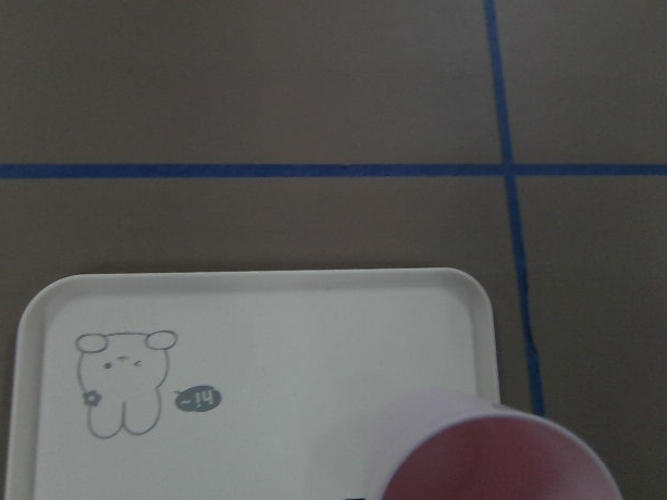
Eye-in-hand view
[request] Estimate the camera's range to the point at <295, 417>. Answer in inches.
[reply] 12.3 in.
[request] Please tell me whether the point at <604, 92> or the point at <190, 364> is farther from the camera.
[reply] The point at <604, 92>.
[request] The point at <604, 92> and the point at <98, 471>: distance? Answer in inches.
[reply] 17.1 in.
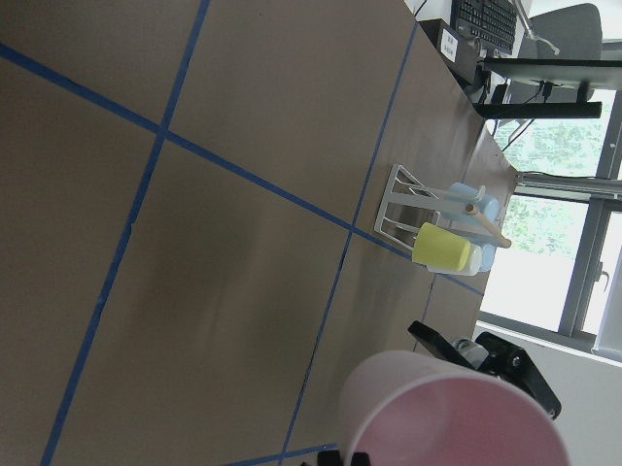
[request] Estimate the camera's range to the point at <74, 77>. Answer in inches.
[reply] 15.9 in.
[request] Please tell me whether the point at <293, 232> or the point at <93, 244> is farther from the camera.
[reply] The point at <293, 232>.
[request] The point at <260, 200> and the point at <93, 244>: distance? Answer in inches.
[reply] 8.8 in.
